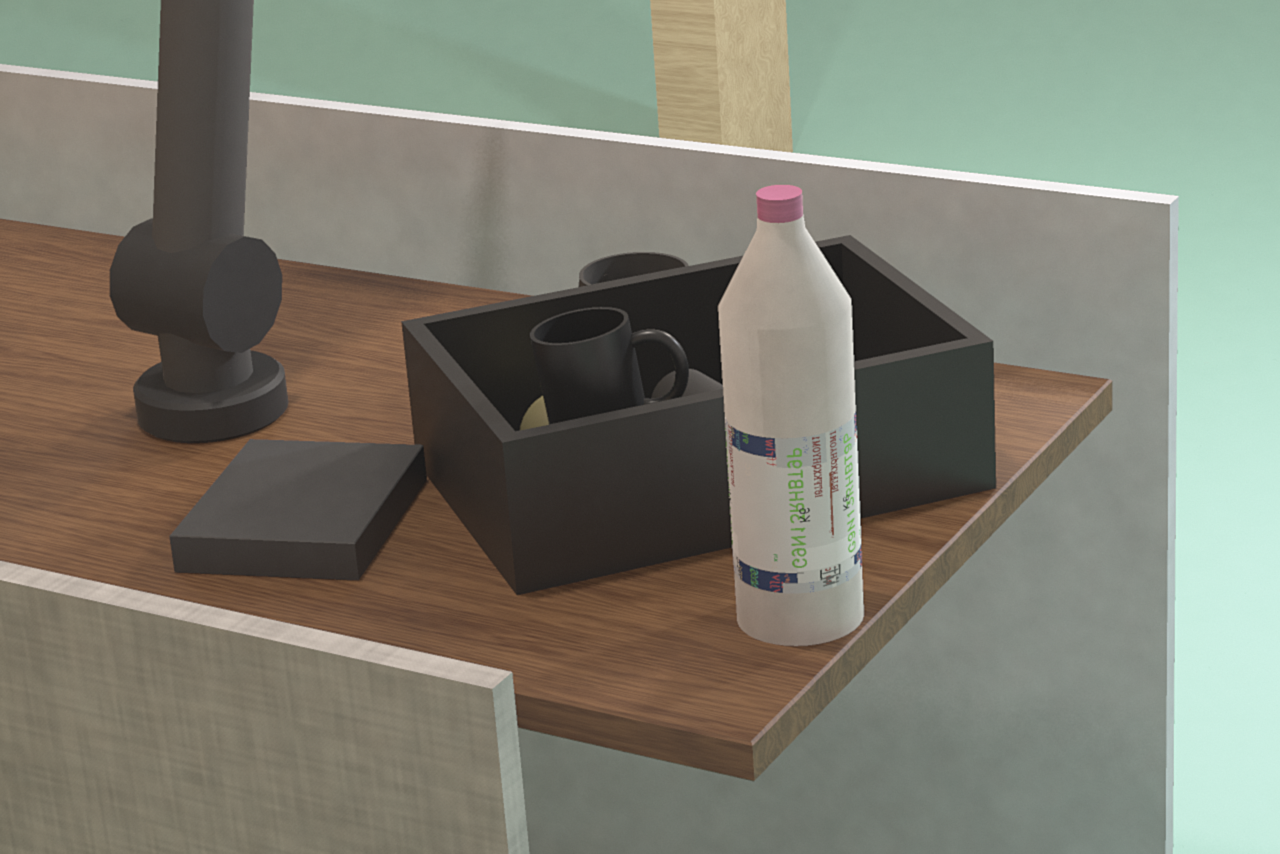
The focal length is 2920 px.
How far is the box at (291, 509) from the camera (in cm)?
218.0
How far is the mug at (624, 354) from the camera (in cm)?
212.4
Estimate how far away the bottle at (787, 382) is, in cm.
201.9
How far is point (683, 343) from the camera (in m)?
2.341
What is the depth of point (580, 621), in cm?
204.4
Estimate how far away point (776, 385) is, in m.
1.913
